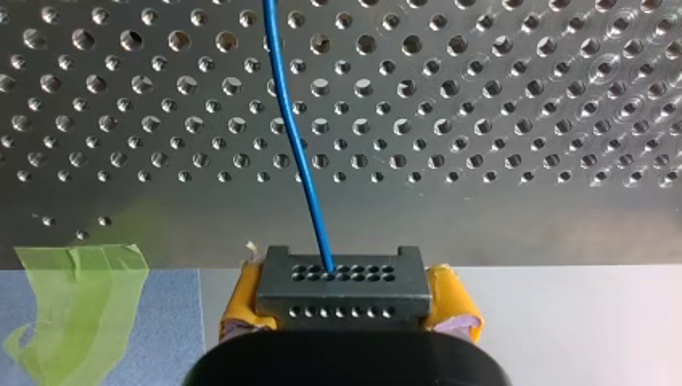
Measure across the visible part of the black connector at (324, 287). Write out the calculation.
Real span ≈ 4.1 cm
Edges: (258, 287), (428, 287)
Span in pixels = 428 - 258 = 170 px
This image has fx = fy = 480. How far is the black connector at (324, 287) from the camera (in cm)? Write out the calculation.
Depth = focal length * real span / span in pixels = 480 * 4.1 / 170 = 11.6 cm
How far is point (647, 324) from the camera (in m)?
0.687
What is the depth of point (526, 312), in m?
0.652
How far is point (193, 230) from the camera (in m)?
0.274
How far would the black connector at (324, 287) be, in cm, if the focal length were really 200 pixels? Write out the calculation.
Depth = focal length * real span / span in pixels = 200 * 4.1 / 170 = 4.8 cm
